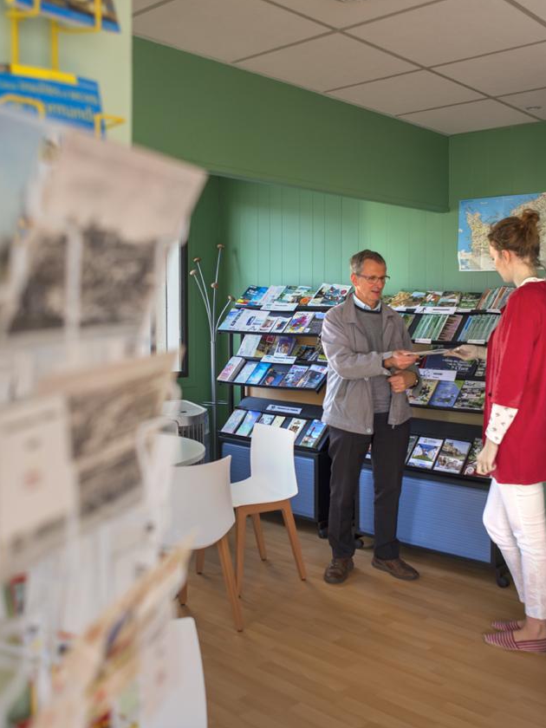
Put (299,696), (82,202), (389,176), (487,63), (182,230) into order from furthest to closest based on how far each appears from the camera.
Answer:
(389,176), (487,63), (299,696), (182,230), (82,202)

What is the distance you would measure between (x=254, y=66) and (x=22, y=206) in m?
3.41

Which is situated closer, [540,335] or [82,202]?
[82,202]

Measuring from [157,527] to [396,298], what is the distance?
466cm

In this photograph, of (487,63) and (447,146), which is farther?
(447,146)

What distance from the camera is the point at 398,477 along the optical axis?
14.7 feet

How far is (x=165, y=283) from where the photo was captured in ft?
19.6

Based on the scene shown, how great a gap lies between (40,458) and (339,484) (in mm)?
3806

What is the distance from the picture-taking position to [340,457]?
4347 mm

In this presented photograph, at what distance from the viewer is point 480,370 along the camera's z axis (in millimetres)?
4916

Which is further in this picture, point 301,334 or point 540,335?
point 301,334

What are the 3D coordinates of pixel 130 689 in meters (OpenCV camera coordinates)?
(-0.19, 0.44, 1.04)

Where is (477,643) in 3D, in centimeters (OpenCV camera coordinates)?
(95, 130, 357)

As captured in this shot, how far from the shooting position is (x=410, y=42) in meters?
3.53

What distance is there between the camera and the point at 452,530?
4.52 m

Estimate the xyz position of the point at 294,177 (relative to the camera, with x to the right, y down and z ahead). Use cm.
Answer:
(12, -104, 427)

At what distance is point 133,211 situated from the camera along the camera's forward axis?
2.61 ft

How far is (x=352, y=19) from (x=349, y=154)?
1417 millimetres

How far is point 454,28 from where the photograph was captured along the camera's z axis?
132 inches

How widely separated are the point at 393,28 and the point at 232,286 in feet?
11.9

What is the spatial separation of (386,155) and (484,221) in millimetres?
863

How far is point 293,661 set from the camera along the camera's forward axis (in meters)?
3.39

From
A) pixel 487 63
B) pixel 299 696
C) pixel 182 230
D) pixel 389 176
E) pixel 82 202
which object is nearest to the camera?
pixel 82 202
